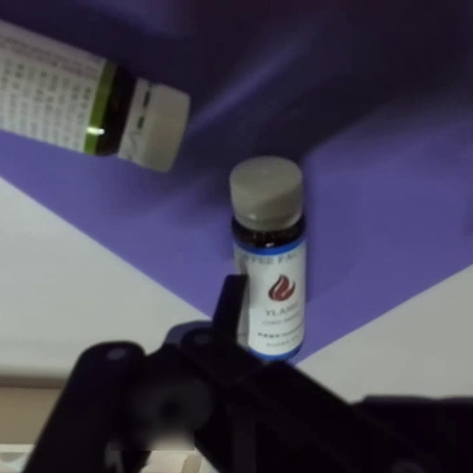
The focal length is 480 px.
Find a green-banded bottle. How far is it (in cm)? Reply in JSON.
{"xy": [0, 79], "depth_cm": 11.2}
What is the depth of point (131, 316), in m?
0.197
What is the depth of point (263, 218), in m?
0.149
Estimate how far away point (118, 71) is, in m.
0.124
